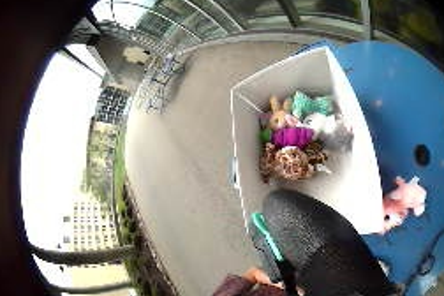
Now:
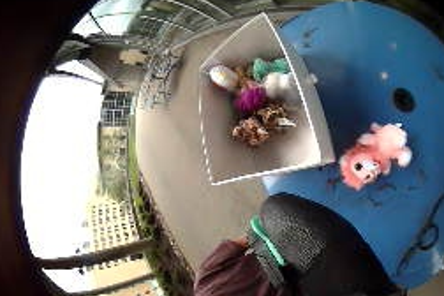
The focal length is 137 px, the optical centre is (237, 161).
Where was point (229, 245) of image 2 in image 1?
[237, 281]
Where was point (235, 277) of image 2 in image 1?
out of view
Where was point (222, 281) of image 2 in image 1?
out of view
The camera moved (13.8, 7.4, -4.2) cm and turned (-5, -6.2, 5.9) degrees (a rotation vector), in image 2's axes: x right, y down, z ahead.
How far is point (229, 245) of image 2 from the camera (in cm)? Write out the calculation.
Match in image 1: (237, 281)
Lens distortion: too large to triangulate
Depth: about 56.1 cm
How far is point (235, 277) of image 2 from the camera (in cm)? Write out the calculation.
Match in image 1: out of view, so can't triangulate
Depth: about 41.7 cm
